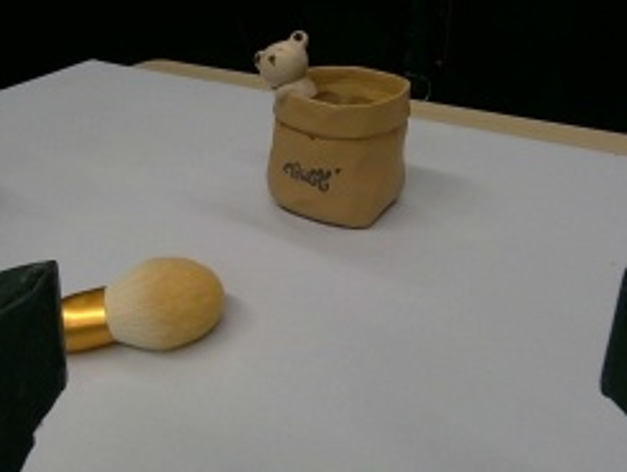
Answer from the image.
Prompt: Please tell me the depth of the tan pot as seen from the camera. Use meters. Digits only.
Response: 0.304

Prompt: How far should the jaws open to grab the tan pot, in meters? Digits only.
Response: 0.077

